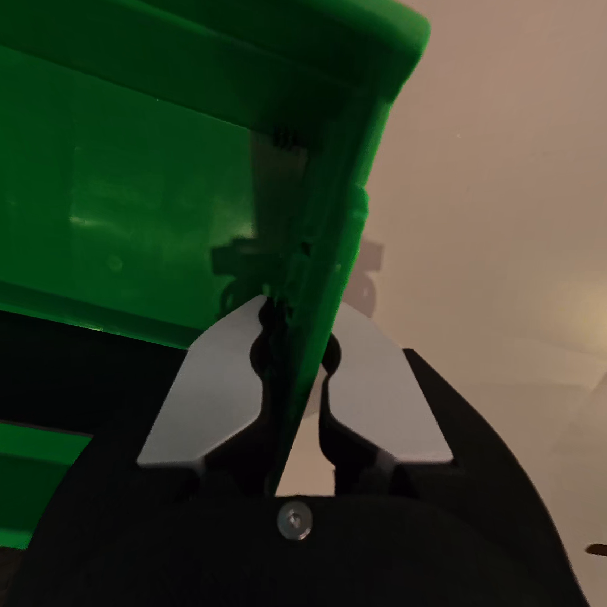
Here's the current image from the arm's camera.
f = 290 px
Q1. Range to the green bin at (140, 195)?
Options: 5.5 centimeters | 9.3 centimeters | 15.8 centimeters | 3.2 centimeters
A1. 15.8 centimeters

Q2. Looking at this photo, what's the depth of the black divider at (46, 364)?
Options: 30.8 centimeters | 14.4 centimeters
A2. 14.4 centimeters

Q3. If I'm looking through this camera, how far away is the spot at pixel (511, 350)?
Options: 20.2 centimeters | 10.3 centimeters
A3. 20.2 centimeters

